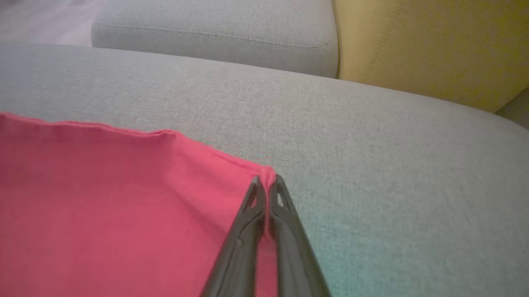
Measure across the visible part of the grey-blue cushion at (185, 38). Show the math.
True span ≈ 52.7 cm
Edge pixels: (92, 38), (337, 38)
Apparent span = 337 − 92 = 245 px
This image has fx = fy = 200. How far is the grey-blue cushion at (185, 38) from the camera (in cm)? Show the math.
Depth = focal length × true span ÷ apparent span = 200 × 52.7 ÷ 245 = 43.0 cm
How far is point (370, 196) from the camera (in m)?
0.16
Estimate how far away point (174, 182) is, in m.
0.14
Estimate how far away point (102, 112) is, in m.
0.19
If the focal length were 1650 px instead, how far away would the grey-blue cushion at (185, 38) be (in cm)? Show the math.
Depth = focal length × true span ÷ apparent span = 1650 × 52.7 ÷ 245 = 354.9 cm
